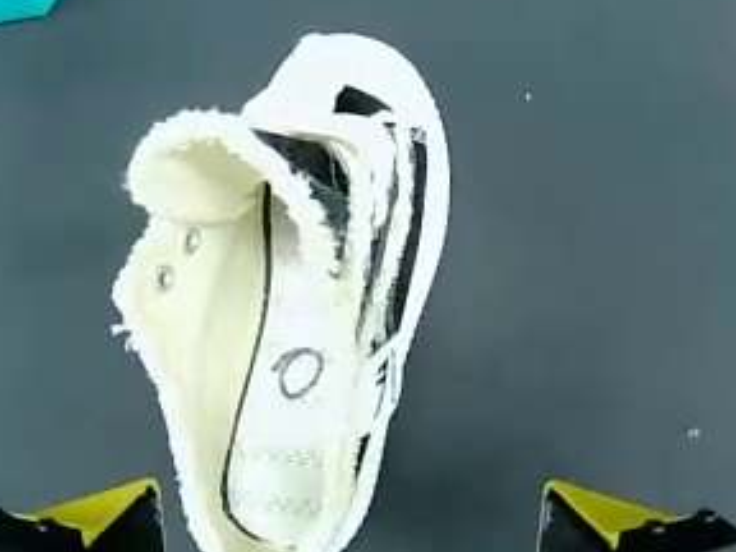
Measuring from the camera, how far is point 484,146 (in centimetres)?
28.1

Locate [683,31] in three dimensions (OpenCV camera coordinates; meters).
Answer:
(0.216, -0.165, 0.292)

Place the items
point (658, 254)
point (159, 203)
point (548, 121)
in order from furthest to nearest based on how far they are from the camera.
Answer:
point (548, 121) → point (658, 254) → point (159, 203)

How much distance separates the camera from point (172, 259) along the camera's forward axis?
192 mm

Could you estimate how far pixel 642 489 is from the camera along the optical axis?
22.7 centimetres

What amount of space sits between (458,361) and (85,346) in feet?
0.68

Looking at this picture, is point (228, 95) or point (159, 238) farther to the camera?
point (228, 95)

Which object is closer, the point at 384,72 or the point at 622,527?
the point at 622,527

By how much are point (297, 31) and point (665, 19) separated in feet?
0.82

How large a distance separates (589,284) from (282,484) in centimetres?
18.0

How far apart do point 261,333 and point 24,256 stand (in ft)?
0.59

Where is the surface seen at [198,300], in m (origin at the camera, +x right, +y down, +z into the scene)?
(-0.068, 0.010, 0.209)

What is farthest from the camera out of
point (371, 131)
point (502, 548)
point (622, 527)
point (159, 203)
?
point (502, 548)

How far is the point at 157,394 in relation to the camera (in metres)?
0.27

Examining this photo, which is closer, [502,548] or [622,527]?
[622,527]

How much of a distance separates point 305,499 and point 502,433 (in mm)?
99

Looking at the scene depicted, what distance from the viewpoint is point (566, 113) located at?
282 millimetres

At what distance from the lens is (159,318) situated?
188mm

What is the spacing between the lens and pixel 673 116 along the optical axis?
0.28m

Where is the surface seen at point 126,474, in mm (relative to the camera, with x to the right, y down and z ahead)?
(-130, 107, 256)

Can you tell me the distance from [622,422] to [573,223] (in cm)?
10.4

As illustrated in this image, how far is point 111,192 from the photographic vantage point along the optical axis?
0.30m

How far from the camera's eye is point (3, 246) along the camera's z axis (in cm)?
30.2
